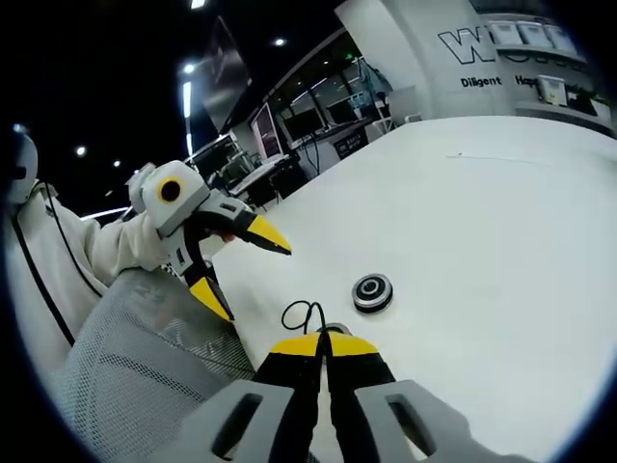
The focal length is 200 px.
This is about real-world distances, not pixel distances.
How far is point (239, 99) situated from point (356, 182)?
0.546 m

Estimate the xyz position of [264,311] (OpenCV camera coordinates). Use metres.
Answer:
(-0.076, 0.107, 0.279)

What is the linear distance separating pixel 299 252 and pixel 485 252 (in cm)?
29.7

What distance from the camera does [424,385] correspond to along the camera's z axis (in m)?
0.113

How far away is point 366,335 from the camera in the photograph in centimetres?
18.1

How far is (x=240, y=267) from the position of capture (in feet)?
1.410

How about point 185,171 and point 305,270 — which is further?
point 305,270

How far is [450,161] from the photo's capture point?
37.7 centimetres

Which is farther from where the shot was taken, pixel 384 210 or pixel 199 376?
pixel 384 210

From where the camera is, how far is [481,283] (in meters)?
0.153

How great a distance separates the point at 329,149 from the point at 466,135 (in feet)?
5.765

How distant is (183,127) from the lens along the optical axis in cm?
324.6

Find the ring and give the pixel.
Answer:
(335, 329)

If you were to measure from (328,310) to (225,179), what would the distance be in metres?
3.933

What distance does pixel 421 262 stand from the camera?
0.218m

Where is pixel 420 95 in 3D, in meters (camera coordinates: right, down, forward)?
(1.145, -1.560, 1.636)

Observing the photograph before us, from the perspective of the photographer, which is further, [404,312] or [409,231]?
[409,231]

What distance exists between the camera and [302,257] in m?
0.350
